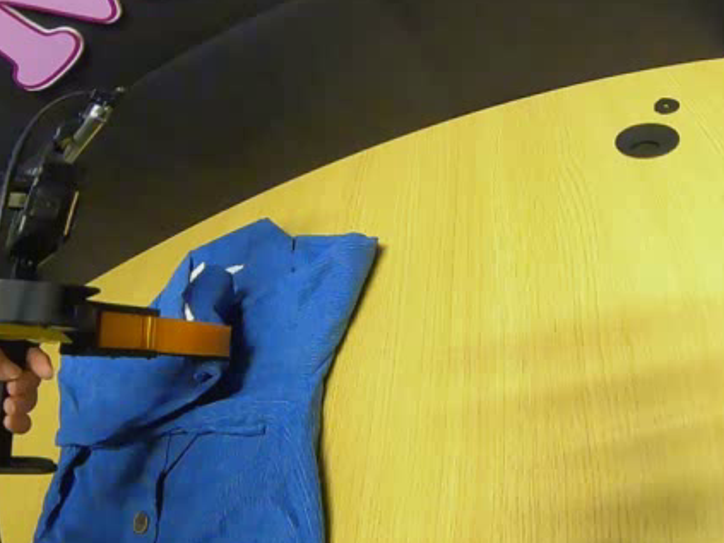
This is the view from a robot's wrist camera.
the surface at [661, 45] depth (from camera) (m): 0.445
the garment located at [187, 507] z-depth (m): 0.376
the surface at [122, 334] range from camera (m): 0.357
